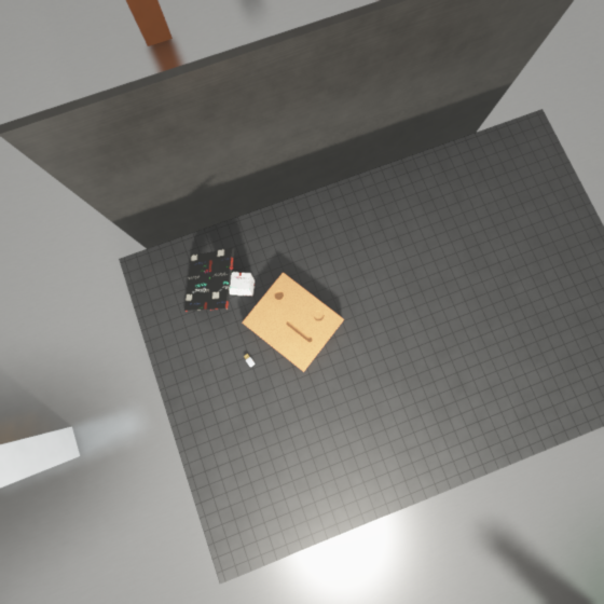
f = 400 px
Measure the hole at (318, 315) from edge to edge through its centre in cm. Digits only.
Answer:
2.9
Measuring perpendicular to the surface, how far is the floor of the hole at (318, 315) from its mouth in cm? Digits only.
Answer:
0.4
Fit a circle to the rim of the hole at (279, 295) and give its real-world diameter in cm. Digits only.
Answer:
2.6
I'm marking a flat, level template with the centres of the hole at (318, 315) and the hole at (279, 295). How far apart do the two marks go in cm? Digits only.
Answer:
12.5
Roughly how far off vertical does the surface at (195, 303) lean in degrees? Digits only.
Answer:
52
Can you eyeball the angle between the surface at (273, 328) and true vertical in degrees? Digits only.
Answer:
90
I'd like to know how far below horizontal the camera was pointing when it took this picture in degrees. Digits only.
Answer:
81
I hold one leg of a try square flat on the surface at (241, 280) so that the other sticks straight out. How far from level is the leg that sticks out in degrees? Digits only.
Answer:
90
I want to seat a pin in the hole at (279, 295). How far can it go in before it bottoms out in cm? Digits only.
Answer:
1.2
